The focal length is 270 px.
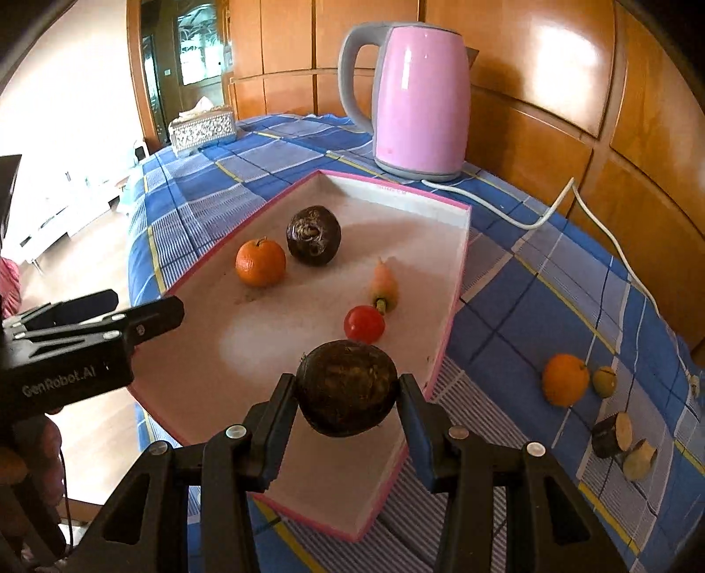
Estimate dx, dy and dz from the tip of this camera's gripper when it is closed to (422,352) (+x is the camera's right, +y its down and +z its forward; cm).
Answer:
(5.0, -0.7, 4.6)

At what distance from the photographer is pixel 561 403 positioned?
141 mm

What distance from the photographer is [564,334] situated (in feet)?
0.628

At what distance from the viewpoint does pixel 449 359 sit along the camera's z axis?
0.176 meters

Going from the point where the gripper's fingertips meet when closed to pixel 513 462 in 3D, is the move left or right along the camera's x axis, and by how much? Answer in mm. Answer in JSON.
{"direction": "right", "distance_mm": 50}

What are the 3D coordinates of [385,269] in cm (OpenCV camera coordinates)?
(3.0, -3.0, 20.9)

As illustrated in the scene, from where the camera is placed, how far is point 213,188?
0.355 meters

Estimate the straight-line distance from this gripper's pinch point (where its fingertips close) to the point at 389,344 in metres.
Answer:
0.059

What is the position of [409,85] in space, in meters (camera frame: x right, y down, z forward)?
(0.082, -0.288, 0.255)

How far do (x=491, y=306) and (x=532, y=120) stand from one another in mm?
373

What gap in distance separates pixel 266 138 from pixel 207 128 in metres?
0.158

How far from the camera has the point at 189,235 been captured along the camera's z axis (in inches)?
10.43

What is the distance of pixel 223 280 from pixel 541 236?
1.244 feet

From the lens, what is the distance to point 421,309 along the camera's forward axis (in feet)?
0.650

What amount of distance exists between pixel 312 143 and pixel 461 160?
0.294 metres

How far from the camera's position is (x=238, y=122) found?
71.1 centimetres

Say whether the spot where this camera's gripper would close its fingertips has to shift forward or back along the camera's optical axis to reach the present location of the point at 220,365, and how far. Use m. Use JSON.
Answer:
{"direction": "forward", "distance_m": 0.038}

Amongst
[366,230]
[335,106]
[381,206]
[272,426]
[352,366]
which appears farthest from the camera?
[335,106]

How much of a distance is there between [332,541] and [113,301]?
0.227m

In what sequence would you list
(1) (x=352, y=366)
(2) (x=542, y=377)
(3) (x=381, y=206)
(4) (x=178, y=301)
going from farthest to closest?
(3) (x=381, y=206)
(2) (x=542, y=377)
(4) (x=178, y=301)
(1) (x=352, y=366)

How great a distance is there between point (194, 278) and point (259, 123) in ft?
2.396

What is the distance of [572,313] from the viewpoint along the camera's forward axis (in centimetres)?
20.7

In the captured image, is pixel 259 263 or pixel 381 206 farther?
pixel 381 206

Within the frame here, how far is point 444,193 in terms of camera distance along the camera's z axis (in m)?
0.325

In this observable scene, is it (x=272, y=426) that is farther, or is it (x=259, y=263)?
(x=259, y=263)

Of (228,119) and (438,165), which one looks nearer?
(438,165)

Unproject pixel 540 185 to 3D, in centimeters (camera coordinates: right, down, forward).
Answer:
(33.8, -21.3, 34.6)
